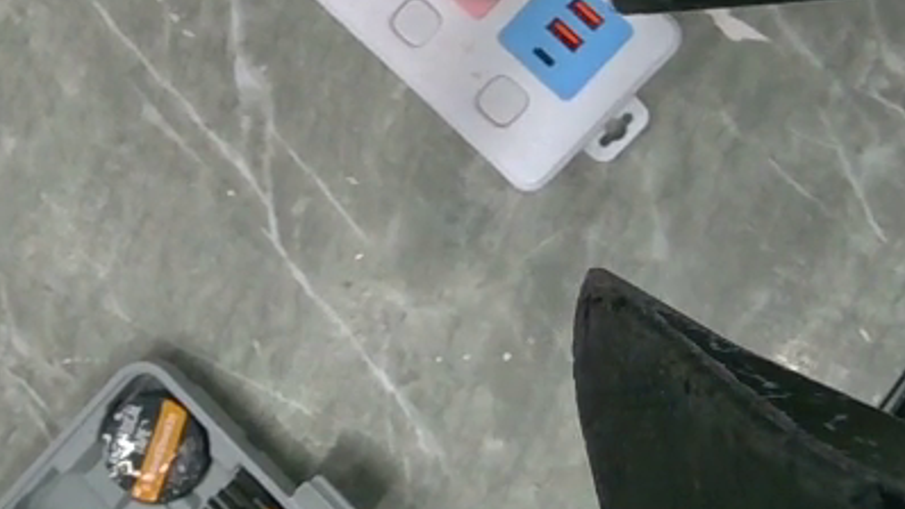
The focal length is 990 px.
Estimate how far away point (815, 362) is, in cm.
35.1
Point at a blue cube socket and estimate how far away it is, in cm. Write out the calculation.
Location: (567, 30)
Opposite edges: (532, 0), (601, 69)
Apparent span = sqrt((601 - 532)^2 + (69 - 0)^2) = 98 px
Real span ≈ 3.4 cm
Depth = focal length * real span / apparent span = 990 * 3.4 / 98 = 34.3 cm
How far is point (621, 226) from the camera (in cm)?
36.6
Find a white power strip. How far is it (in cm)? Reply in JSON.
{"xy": [533, 98], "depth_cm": 34.2}
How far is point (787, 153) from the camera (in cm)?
35.3
